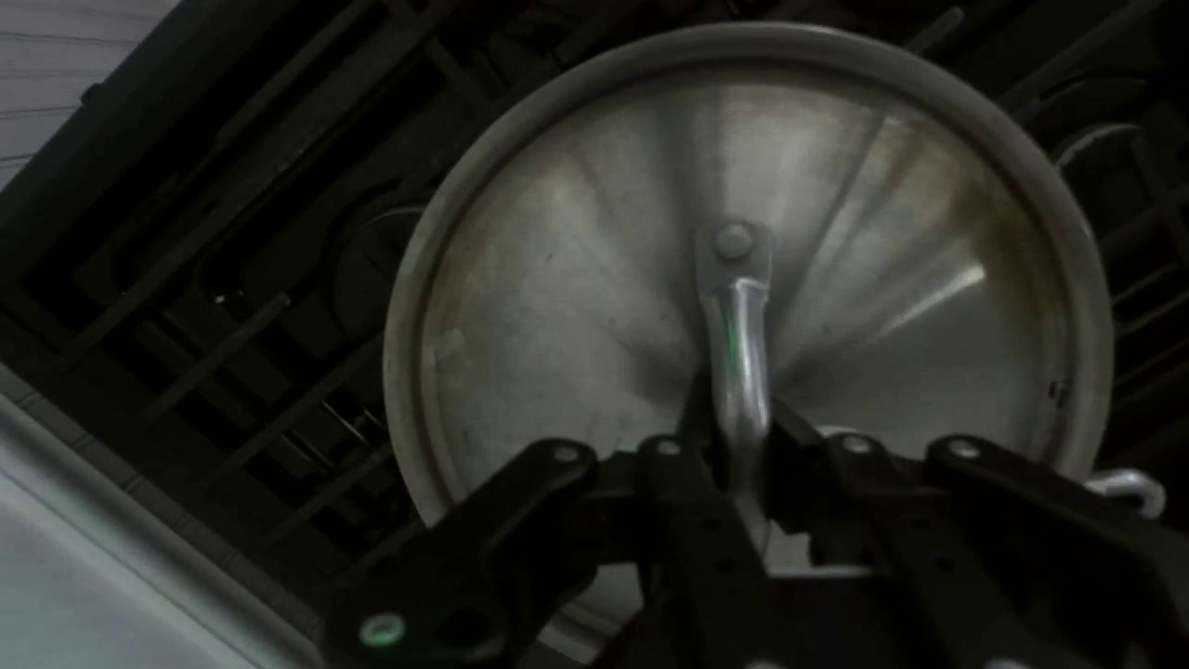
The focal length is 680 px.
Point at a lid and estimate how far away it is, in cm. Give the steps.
Pixel: (786, 128)
Opposite edges: (394, 286), (1088, 236)
Size in pixels = √((1088 − 394)² + (286 − 236)²) = 696 px
Physical size ≈ 17.3 cm
Distance = focal length × physical size / size in pixels = 680 × 17.3 / 696 = 16.9 cm
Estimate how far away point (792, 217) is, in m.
0.167
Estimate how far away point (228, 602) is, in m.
0.508
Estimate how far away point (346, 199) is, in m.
0.404
